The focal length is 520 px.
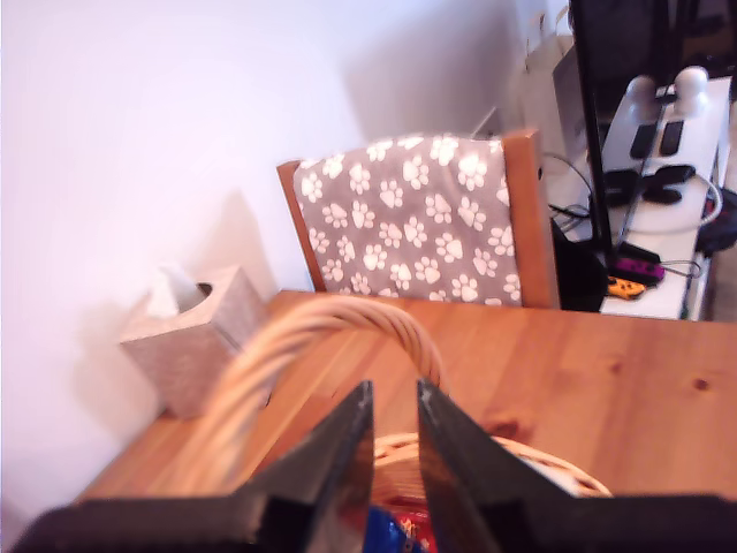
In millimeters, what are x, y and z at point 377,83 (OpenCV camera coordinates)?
(1, -337, 883)

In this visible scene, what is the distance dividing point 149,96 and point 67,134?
9.9 cm

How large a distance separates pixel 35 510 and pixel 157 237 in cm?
29.9

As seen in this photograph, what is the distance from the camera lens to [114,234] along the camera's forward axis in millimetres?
553

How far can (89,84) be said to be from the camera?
1.693 ft

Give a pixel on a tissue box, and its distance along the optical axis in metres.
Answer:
[197,334], 0.497 metres

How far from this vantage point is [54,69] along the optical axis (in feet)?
1.61

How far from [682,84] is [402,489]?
1457 mm

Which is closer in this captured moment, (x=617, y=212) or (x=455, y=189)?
(x=455, y=189)

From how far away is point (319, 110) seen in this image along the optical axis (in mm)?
779

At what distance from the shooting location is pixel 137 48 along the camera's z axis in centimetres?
55.0

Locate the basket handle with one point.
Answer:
(289, 347)

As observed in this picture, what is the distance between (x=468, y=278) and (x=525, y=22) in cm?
105.3

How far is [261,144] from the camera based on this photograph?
0.70 meters

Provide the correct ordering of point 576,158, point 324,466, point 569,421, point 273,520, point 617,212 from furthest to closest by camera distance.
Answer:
point 576,158 > point 617,212 > point 569,421 > point 324,466 > point 273,520

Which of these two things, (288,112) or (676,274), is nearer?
(288,112)

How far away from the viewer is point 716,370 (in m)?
0.40

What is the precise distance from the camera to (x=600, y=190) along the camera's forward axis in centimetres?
92.6

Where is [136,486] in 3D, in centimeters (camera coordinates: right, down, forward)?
(-23.8, 20.2, 52.0)
